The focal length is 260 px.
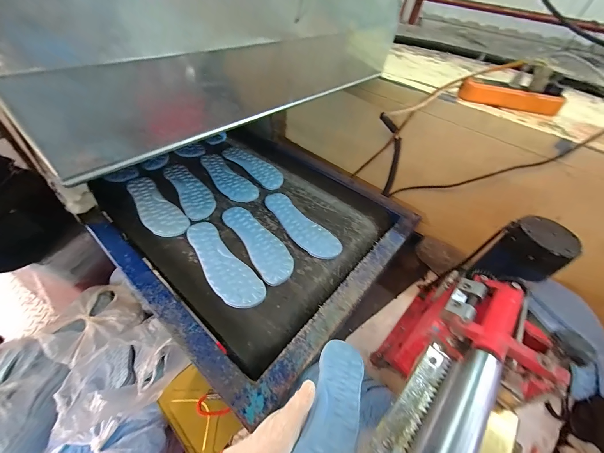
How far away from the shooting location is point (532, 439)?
1.508ft

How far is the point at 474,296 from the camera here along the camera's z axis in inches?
15.26

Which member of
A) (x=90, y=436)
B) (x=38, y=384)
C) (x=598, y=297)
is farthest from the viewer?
(x=38, y=384)

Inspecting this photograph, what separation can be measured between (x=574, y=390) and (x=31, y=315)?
1734 mm

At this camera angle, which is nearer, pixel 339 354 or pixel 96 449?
pixel 339 354

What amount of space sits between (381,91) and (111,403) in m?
0.97

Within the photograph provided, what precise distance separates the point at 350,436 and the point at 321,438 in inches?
1.41

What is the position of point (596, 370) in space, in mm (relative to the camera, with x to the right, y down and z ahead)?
(536, 262, 465)

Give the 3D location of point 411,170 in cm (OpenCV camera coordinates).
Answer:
(28.0, -14.4, 65.4)

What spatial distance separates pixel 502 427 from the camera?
0.30 meters

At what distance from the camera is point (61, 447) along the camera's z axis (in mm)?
683

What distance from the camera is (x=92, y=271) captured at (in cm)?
102.7

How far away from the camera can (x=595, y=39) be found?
1.09 meters

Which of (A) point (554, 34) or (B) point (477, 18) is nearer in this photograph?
(A) point (554, 34)

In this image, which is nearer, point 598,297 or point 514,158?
point 514,158

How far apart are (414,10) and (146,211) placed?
5.935 ft

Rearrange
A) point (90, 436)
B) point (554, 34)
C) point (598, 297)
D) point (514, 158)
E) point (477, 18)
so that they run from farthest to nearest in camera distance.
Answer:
point (477, 18)
point (554, 34)
point (90, 436)
point (598, 297)
point (514, 158)

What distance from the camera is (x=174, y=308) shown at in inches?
17.83

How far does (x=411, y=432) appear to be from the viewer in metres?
0.28

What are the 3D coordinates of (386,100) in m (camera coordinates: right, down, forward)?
(0.197, -0.296, 0.600)

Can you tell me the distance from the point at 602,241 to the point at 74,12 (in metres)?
0.87

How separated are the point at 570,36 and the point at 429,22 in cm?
65.3

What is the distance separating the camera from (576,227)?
1.818ft
